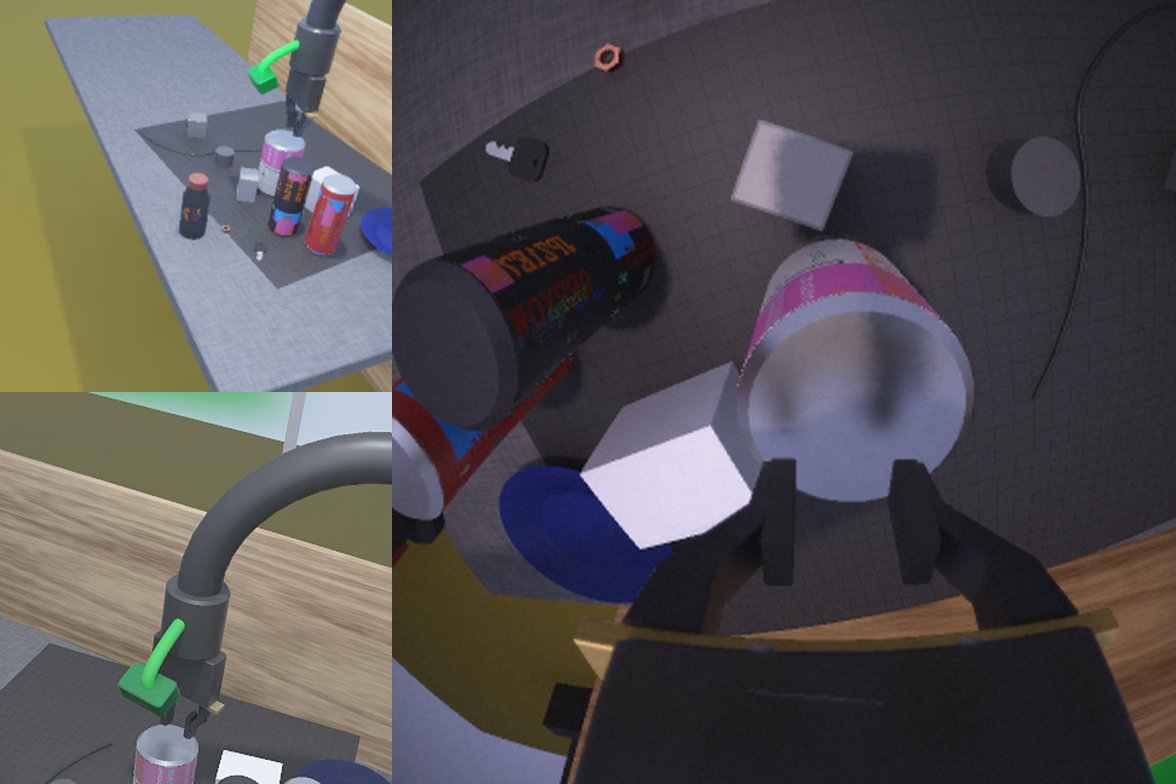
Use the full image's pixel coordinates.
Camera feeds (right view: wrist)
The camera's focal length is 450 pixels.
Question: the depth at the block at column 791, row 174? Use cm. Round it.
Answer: 15 centimetres

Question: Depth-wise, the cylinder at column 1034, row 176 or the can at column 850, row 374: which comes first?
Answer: The can

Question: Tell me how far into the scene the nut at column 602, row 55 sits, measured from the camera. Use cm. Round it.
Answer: 17 centimetres

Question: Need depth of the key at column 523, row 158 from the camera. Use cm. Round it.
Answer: 19 centimetres

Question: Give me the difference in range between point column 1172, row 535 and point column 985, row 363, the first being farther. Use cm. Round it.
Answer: 32 centimetres

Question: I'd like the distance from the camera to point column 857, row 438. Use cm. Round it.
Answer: 14 centimetres

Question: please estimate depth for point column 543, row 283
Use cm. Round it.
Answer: 12 centimetres

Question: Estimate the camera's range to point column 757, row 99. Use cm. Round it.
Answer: 18 centimetres

